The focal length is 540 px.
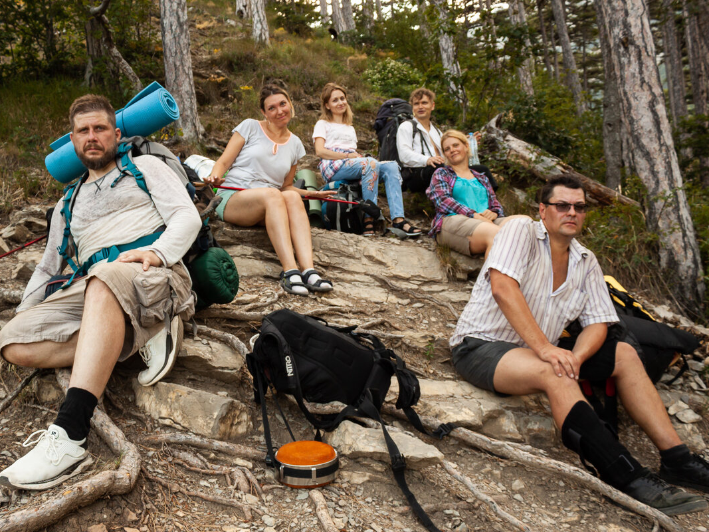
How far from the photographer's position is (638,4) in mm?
6180

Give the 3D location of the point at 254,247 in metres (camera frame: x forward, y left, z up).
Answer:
(5.59, 1.03, 0.20)

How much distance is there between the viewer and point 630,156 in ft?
20.8

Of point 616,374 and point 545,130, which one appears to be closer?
point 616,374

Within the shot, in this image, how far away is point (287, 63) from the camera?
12265 millimetres

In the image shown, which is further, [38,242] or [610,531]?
[38,242]

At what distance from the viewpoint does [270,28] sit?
17.5 meters

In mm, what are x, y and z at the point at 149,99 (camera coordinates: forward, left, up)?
(3606, 1379, 1118)

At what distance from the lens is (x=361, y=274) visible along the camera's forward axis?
5456 millimetres

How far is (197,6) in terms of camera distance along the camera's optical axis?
683 inches

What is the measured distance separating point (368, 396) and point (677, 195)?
15.3 feet

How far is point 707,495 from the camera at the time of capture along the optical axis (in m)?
3.13

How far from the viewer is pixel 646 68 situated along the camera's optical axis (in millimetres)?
6158

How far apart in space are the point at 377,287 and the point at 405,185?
2.12 metres

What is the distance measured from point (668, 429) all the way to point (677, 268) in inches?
126

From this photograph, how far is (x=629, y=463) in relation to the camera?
2905 mm

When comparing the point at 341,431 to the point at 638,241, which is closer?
the point at 341,431

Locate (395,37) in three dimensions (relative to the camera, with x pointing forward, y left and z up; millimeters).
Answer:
(17331, -1313, 7293)

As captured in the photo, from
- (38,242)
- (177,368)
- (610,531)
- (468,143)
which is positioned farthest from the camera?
(468,143)

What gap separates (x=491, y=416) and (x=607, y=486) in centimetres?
81

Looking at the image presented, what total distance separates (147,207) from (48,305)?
80 cm

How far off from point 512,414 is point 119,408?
2437 mm

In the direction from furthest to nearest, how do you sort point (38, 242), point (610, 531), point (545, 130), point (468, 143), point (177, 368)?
point (545, 130), point (468, 143), point (38, 242), point (177, 368), point (610, 531)
